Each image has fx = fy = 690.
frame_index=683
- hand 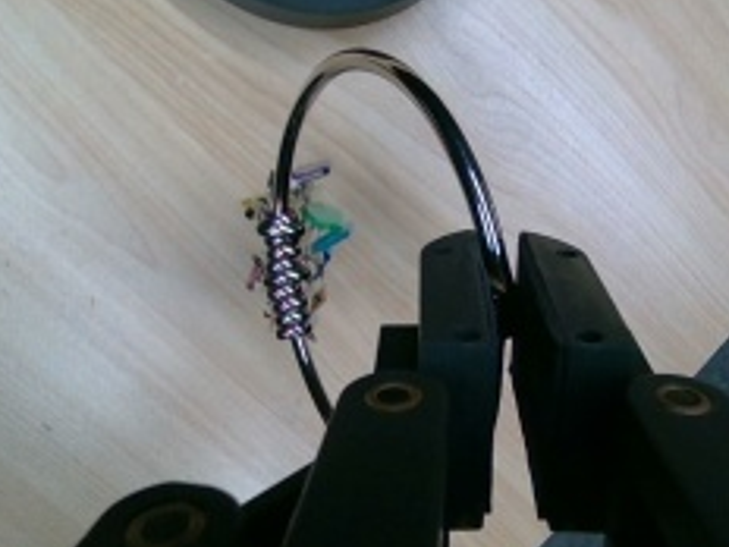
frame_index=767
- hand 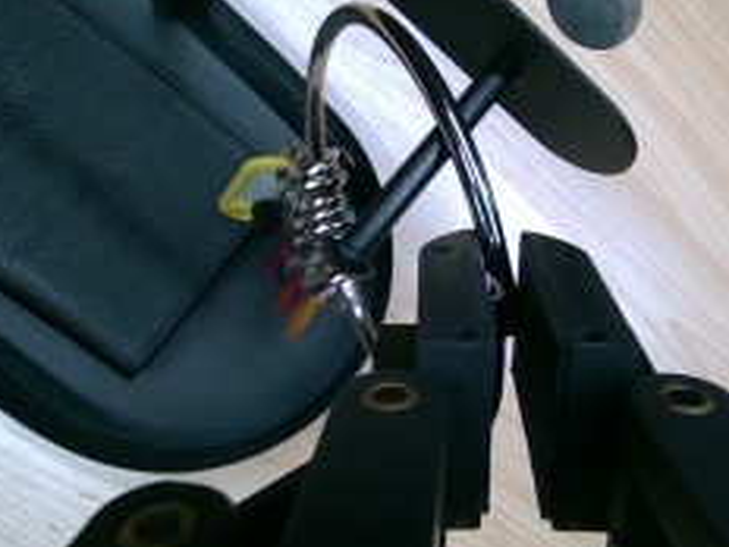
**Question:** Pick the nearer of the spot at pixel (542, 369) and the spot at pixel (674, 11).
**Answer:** the spot at pixel (542, 369)

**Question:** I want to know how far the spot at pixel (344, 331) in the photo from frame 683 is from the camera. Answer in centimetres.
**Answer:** about 31.2 cm

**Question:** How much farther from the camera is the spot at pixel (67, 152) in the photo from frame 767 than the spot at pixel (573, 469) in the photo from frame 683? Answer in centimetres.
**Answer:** 19.3 cm

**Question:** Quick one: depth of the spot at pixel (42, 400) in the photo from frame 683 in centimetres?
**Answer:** about 30.0 cm

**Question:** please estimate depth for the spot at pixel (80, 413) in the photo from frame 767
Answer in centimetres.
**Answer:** about 27.4 cm

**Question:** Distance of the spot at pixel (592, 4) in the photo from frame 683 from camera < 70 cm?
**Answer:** yep

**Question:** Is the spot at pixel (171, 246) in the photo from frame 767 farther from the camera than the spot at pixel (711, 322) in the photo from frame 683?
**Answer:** nope

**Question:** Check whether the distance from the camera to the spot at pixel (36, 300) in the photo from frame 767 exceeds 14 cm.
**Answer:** yep

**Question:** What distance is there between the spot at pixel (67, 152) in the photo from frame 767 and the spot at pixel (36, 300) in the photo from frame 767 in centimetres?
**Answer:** about 5.7 cm

